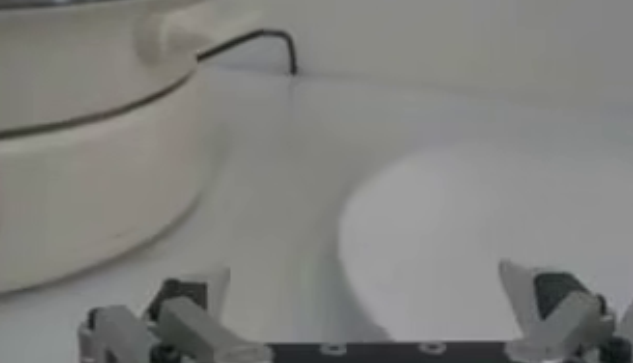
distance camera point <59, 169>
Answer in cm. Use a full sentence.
Point <59, 169> lies at roughly 34.0 centimetres from the camera.
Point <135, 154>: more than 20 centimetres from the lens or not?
yep
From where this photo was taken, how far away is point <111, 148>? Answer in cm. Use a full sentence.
The camera is separated from point <111, 148> by 35.6 centimetres.
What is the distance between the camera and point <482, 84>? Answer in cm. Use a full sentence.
The z-distance from the camera to point <482, 84> is 69.4 centimetres.
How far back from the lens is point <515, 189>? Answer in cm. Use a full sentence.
Seen from the camera, point <515, 189> lies at a depth of 47.6 centimetres.
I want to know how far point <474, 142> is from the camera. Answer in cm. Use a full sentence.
Relative to the camera, point <474, 142> sits at a depth of 58.0 centimetres.
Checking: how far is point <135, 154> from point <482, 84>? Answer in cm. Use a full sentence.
Point <135, 154> and point <482, 84> are 42.8 centimetres apart.
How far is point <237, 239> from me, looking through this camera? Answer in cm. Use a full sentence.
Seen from the camera, point <237, 239> lies at a depth of 42.2 centimetres.
